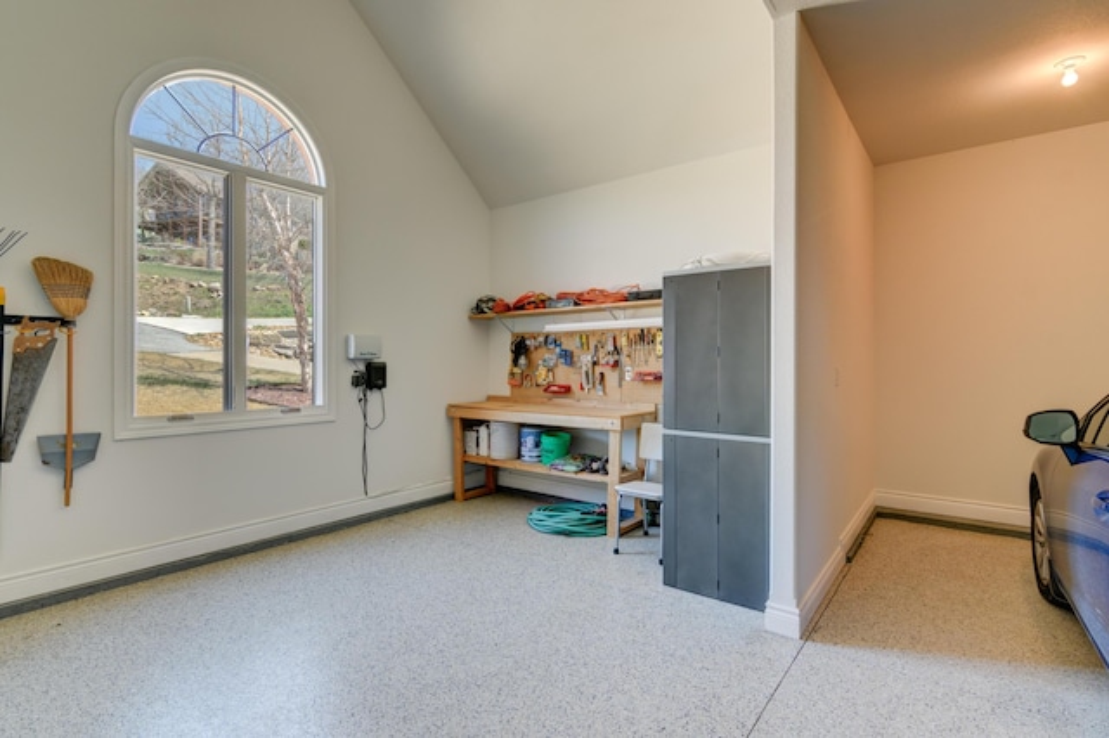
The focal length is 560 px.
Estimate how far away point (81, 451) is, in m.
2.896
